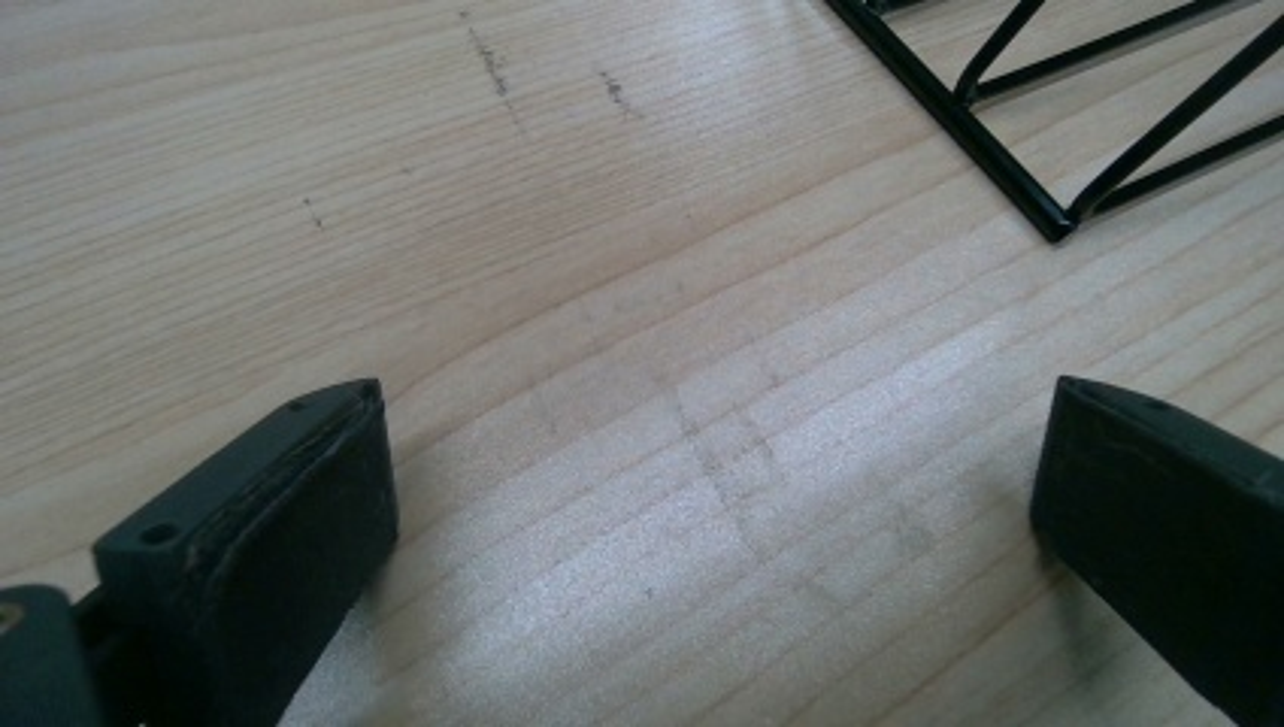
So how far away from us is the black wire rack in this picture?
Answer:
5.1 inches
